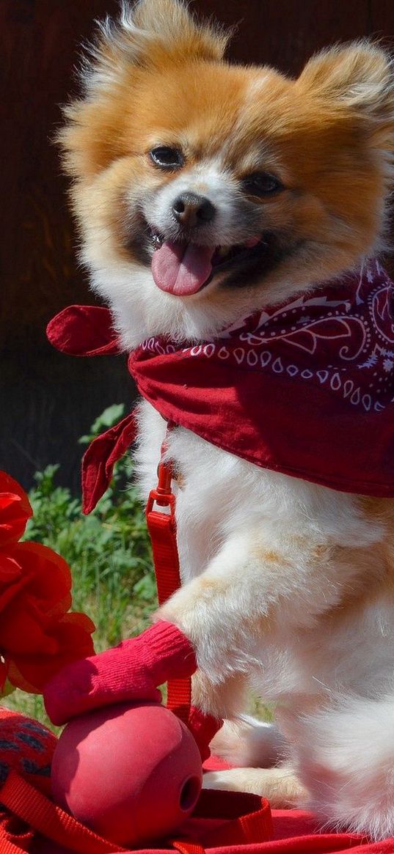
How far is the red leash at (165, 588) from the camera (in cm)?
92.7
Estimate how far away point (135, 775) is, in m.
0.824
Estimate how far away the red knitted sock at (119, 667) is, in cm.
83.7
